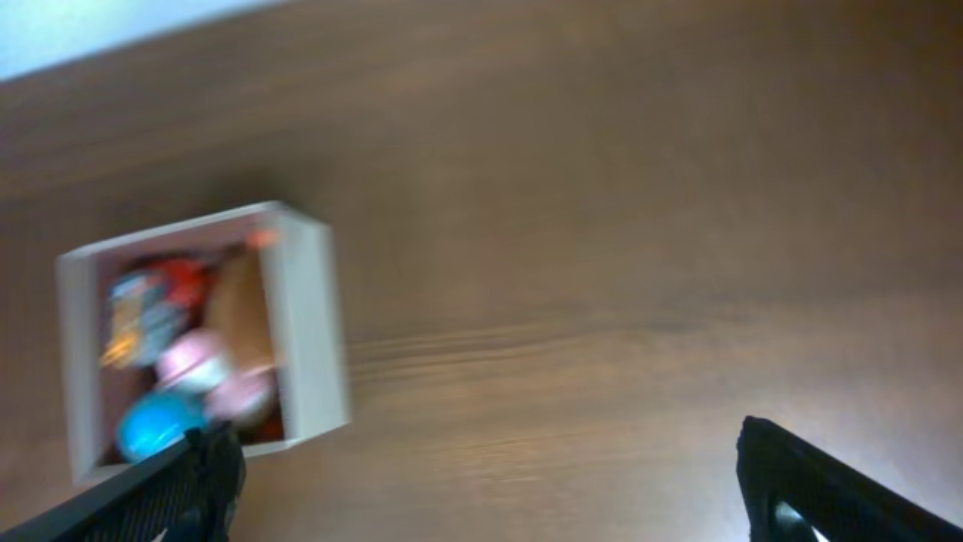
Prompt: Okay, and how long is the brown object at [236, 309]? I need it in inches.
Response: 3.8 inches

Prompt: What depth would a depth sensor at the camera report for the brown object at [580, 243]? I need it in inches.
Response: 17.4 inches

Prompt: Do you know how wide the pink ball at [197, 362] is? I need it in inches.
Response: 2.4 inches

